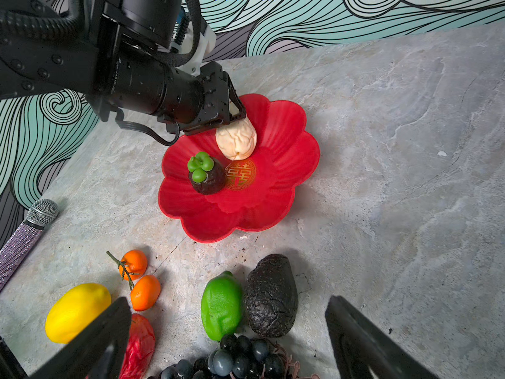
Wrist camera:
Q: From the wrist camera's view, toward which side should the yellow plastic lemon be moved to get in line with the gripper? Return JSON.
A: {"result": "right"}
Q: Judging by the picture, is the gripper right of the avocado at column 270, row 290 or left of it? Return JSON.
A: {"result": "left"}
Q: From the camera's view, is the gripper positioned to the right of the red flower-shaped fruit bowl at column 253, row 201? Return JSON.
A: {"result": false}
Q: The red flower-shaped fruit bowl at column 253, row 201 doesn't move, so does the avocado have to travel farther from the camera or closer to the camera to get to it? Return JSON.
A: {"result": "farther"}
Q: Given the yellow plastic lemon, is the red flower-shaped fruit bowl at column 253, row 201 down or up from it in the picture? Return JSON.
A: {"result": "up"}
Q: Ignoring horizontal offset, is the red flower-shaped fruit bowl at column 253, row 201 down or up from the avocado in the frame? Return JSON.
A: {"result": "up"}
